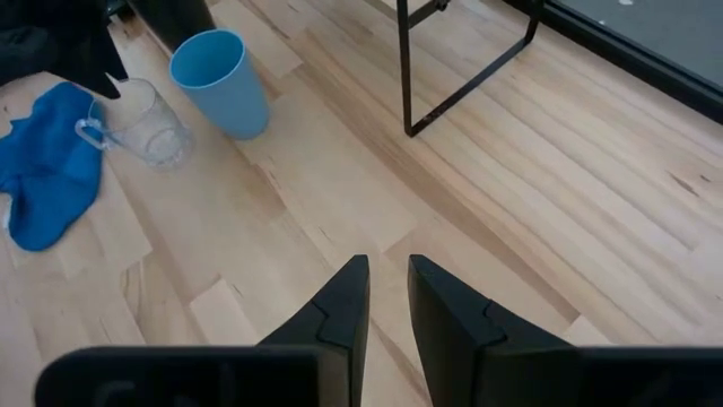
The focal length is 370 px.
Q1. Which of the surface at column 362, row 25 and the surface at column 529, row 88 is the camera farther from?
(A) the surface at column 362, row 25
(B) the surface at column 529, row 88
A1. A

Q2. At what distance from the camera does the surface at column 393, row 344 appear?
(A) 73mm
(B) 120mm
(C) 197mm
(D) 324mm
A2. D

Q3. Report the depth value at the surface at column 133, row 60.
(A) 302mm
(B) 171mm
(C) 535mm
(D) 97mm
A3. C

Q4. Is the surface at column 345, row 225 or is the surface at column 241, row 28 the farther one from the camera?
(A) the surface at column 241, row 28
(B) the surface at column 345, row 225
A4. A

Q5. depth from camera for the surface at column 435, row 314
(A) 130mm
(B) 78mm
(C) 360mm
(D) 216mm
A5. B

